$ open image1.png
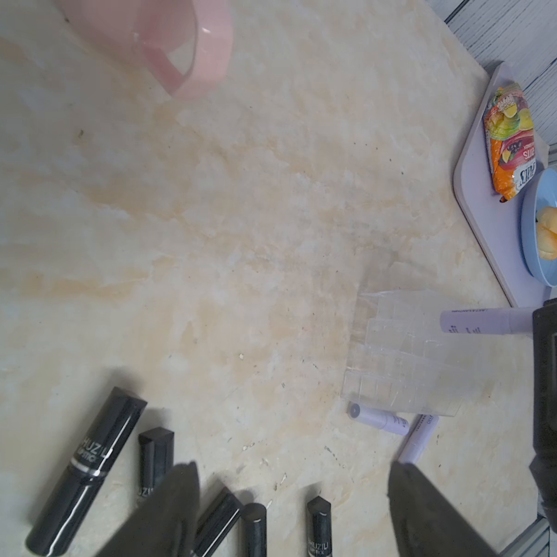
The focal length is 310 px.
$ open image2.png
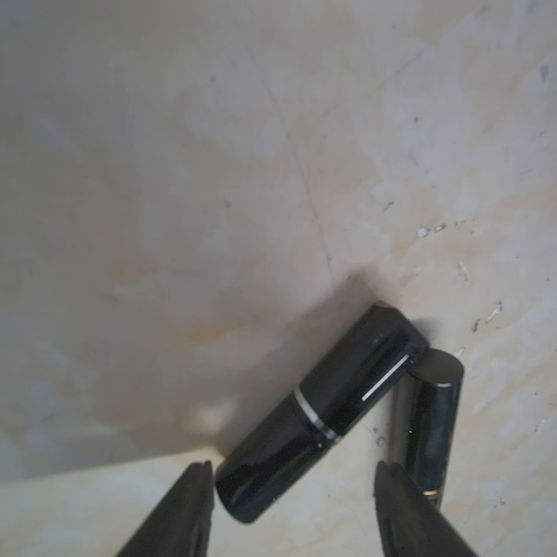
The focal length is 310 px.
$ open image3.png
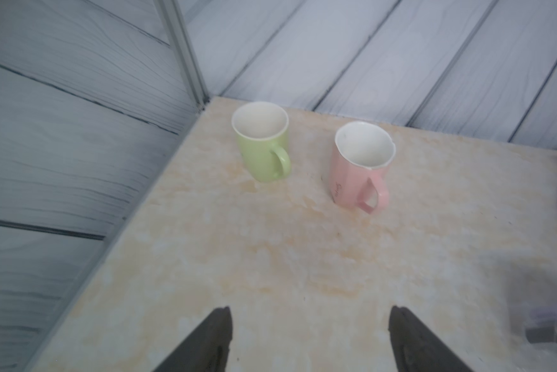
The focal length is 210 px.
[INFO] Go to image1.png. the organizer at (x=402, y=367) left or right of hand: Right
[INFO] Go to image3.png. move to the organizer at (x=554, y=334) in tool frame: Right: 0.266 m, then down: 0.140 m, then forward: 0.075 m
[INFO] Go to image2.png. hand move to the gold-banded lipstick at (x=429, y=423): Right: 0.048 m, then up: 0.004 m, then forward: 0.013 m
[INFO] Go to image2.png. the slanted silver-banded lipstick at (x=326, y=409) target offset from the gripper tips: Right: 0.012 m, then up: 0.018 m, then forward: 0.006 m
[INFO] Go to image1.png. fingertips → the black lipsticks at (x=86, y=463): 0.123 m
